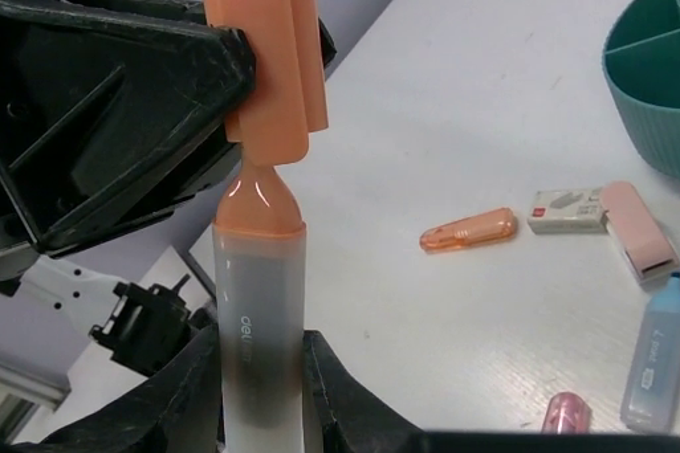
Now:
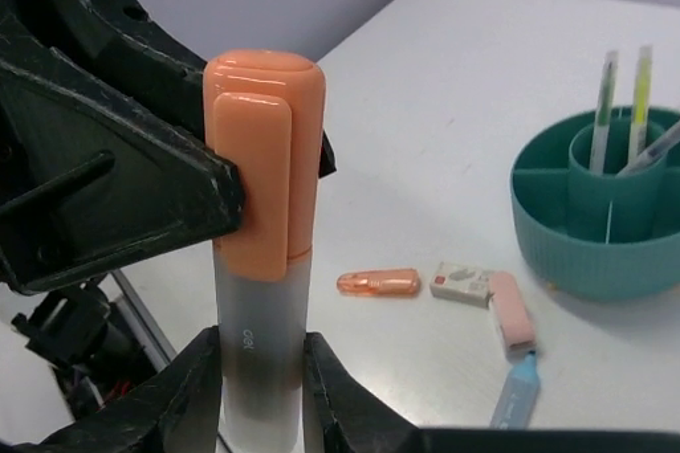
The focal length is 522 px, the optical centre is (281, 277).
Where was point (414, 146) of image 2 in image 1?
[490, 75]
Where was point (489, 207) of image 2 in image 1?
[591, 116]
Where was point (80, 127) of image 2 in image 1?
moved
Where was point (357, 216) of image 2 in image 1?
[435, 167]
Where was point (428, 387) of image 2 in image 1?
[543, 340]
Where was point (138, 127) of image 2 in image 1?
moved
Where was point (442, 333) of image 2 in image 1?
[551, 274]
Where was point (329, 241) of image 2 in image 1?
[407, 201]
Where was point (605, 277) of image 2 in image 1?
out of view
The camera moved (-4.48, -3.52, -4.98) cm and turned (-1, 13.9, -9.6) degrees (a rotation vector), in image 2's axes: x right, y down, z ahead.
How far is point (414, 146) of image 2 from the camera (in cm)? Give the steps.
Same point in image 1: (490, 75)
Lens distortion: small
With the camera's turn undone = (490, 75) rotated by (1, -13.9, 9.6) degrees = (384, 104)
Shift in y = 104 − 146 = -42 px
Pixels from centre = 104 − 277 = -173 px
Depth = (focal length × move down − pixels from centre × move ahead) ÷ shift = (522 × (-3.52) − (-173) × (-4.98)) ÷ (-42) = (-1837.44 − 861.54) ÷ (-42) = -2698.98 ÷ (-42) = 64.3 cm
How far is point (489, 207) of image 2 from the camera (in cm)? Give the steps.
Same point in image 1: (591, 116)
Lens distortion: small
With the camera's turn undone = (591, 116) rotated by (1, -13.9, 9.6) degrees = (460, 162)
Shift in y = 162 − 207 = -45 px
Pixels from centre = 162 − 277 = -115 px
Depth = (focal length × move down − pixels from centre × move ahead) ÷ shift = (522 × (-3.52) − (-115) × (-4.98)) ÷ (-45) = (-1837.44 − 572.7) ÷ (-45) = -2410.14 ÷ (-45) = 53.6 cm
